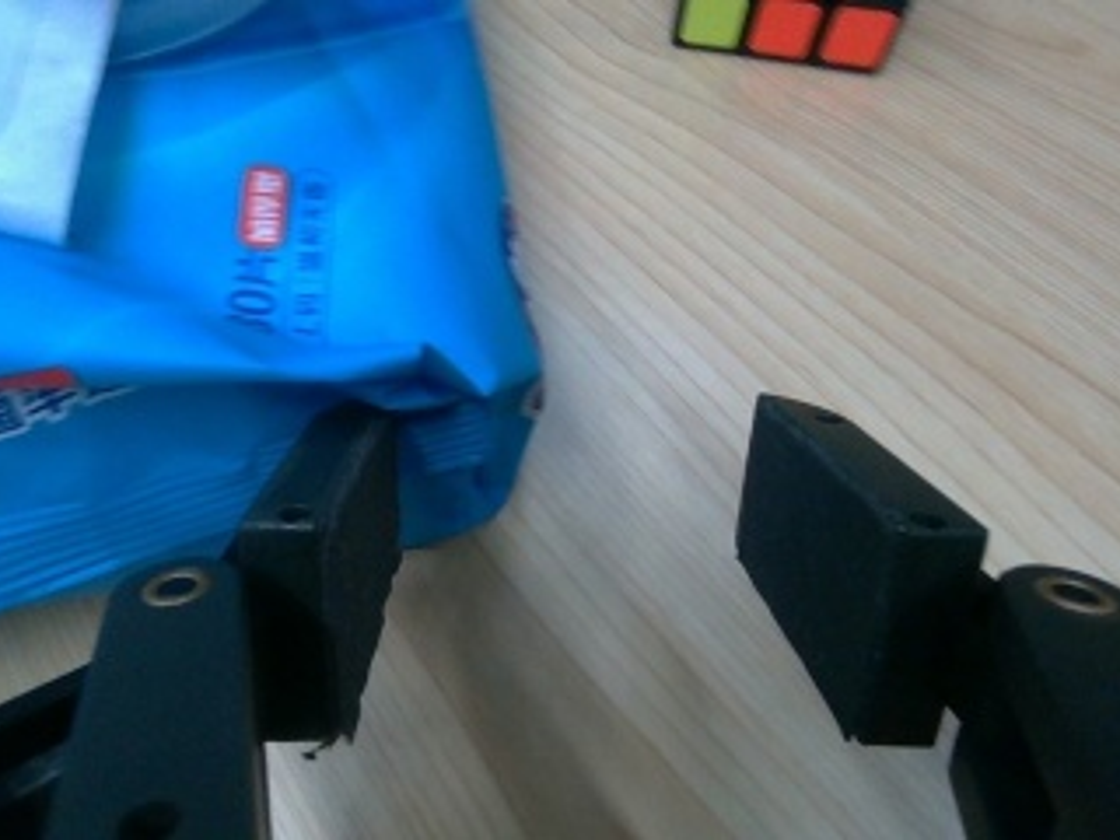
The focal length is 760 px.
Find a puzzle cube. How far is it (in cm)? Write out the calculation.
Pixel: (803, 36)
Edges: (673, 36), (894, 36)
Size in pixels = 894 − 673 = 221 px
Real size ≈ 5.4 cm
Depth = focal length × real size ÷ size in pixels = 760 × 5.4 ÷ 221 = 18.6 cm
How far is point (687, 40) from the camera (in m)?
0.203
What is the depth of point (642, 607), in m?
0.128
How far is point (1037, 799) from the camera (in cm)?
5.9
